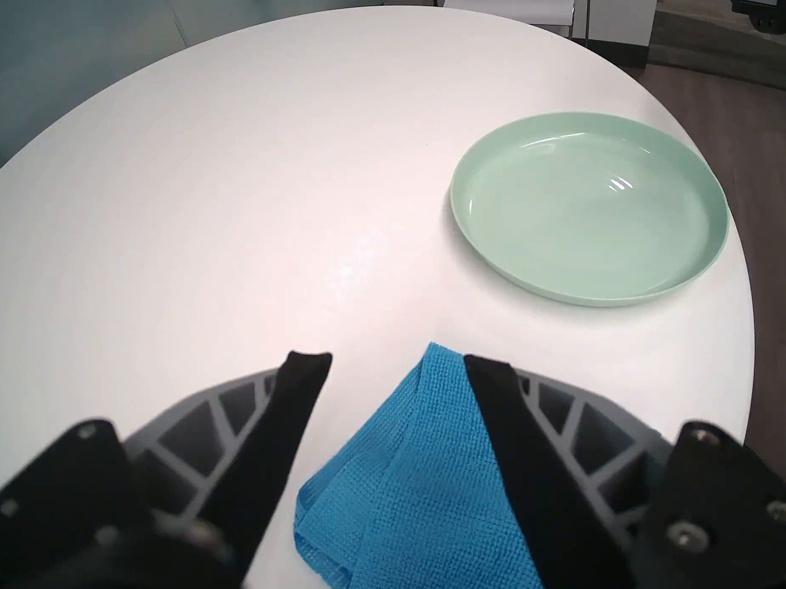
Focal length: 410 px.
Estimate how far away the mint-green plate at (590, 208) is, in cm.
27.5
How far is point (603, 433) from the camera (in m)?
0.082
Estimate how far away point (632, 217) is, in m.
0.275
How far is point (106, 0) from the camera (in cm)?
67.5
